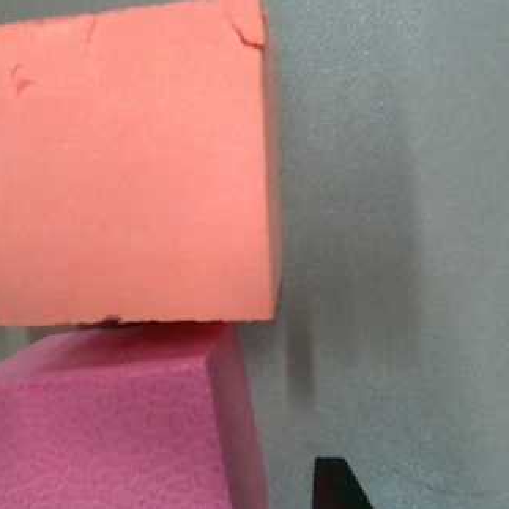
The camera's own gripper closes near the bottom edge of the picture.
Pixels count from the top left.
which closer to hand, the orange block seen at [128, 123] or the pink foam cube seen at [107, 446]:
the pink foam cube
